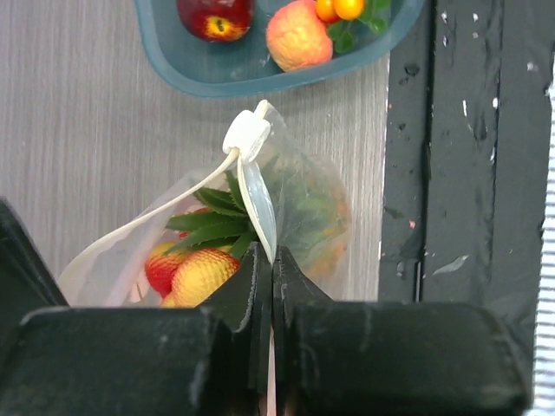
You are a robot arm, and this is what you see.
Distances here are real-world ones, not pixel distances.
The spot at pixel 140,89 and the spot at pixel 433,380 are 43.4 centimeters apart.
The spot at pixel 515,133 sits 32.0 centimeters from the camera.
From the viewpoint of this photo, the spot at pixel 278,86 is 28.6 centimeters away.
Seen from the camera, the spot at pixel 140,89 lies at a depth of 39.5 centimeters.
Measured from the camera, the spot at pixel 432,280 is 33.2 centimeters away.
